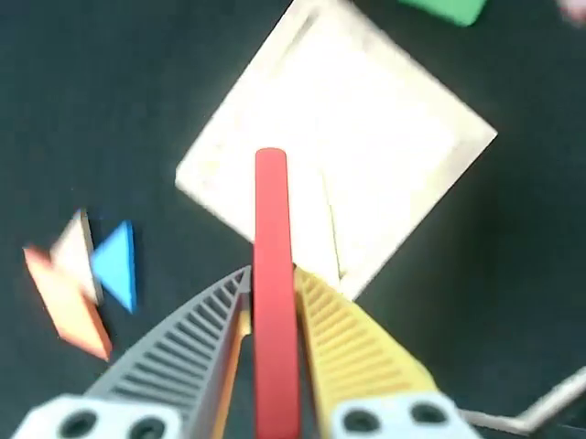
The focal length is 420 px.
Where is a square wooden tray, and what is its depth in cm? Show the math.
Location: (431, 119)
Edge pixels: (242, 75), (416, 225)
Size in pixels = √((416 − 242)² + (225 − 75)²) = 230 px
Actual size ≈ 12.2 cm
Distance from the camera = focal length × actual size / size in pixels = 420 × 12.2 / 230 = 22.3 cm
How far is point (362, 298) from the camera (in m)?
0.245
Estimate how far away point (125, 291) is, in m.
0.259
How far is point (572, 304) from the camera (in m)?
0.232
